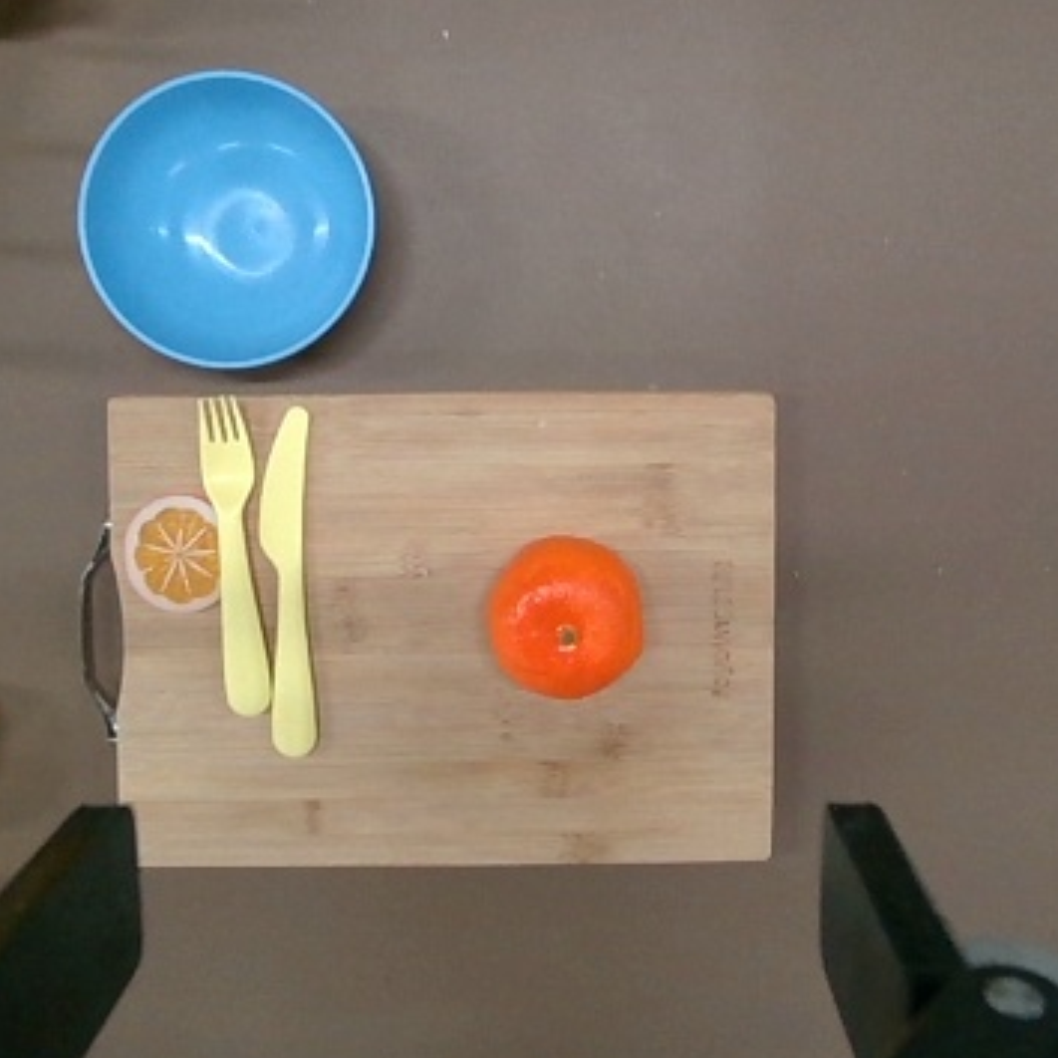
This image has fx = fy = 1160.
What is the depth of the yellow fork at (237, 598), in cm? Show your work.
Real size ≈ 15.6 cm
Opposite edges: (223, 397), (245, 713)
Apparent size = √((245 - 223)² + (713 - 397)²) = 317 px
Depth = focal length · real size / apparent size = 1160 · 15.6 / 317 = 57.1 cm
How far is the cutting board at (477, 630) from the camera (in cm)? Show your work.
Real size ≈ 32.2 cm
Opposite edges: (124, 630), (772, 630)
Apparent size = 772 - 124 = 648 px
Depth = focal length · real size / apparent size = 1160 · 32.2 / 648 = 57.6 cm
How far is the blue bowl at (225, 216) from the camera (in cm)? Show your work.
Real size ≈ 13.5 cm
Opposite edges: (225, 73), (225, 366)
Apparent size = 366 - 73 = 293 px
Depth = focal length · real size / apparent size = 1160 · 13.5 / 293 = 53.4 cm
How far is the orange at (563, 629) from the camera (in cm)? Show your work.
Real size ≈ 7.3 cm
Opposite edges: (563, 536), (563, 697)
Apparent size = 697 - 536 = 161 px
Depth = focal length · real size / apparent size = 1160 · 7.3 / 161 = 52.6 cm
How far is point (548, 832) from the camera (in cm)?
58.1
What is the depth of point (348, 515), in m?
0.572
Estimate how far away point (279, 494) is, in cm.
56.8
